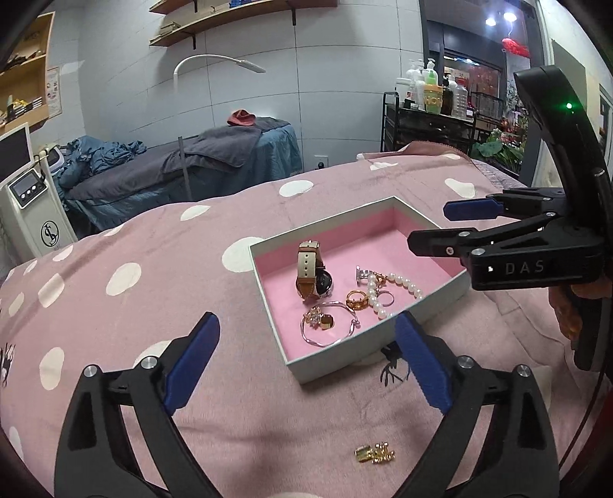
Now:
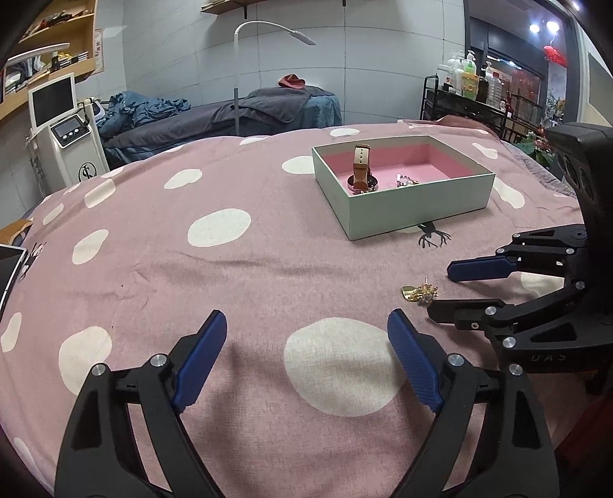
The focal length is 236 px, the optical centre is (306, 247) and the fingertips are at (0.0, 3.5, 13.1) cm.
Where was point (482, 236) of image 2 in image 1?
[460, 347]
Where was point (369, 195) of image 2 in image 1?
[311, 354]
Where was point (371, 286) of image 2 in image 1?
[321, 450]
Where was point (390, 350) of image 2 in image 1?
out of view
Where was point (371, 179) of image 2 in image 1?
[324, 278]
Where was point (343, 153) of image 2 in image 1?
[287, 244]
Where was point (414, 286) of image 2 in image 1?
[370, 445]
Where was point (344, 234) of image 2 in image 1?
[292, 375]
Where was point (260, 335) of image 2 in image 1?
out of view
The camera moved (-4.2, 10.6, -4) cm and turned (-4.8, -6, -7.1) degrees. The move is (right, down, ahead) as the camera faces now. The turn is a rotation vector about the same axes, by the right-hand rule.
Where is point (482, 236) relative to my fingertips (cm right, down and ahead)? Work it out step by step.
In image 1: (460, 347)
Lens distortion: too large to triangulate
Estimated depth ≈ 19.9 cm
Right of the camera ≈ 18.7 cm
Down from the camera ≈ -1.1 cm
From the fingertips = (right, down, depth) - fingertips = (18.7, -1.1, 19.9) - (0.0, 3.5, 13.1) = (18.7, -4.6, 6.8) cm
Is that point where the fingertips would close? no
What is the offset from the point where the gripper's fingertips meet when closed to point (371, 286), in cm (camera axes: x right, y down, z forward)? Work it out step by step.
In image 1: (321, 450)
Lens distortion: too large to triangulate
Estimated depth ≈ 17.2 cm
Right of the camera ≈ 4.9 cm
Down from the camera ≈ 3.0 cm
From the fingertips = (right, down, depth) - fingertips = (4.9, 3.0, 17.2) - (0.0, 3.5, 13.1) = (4.9, -0.5, 4.1) cm
Is that point where the fingertips would close? no
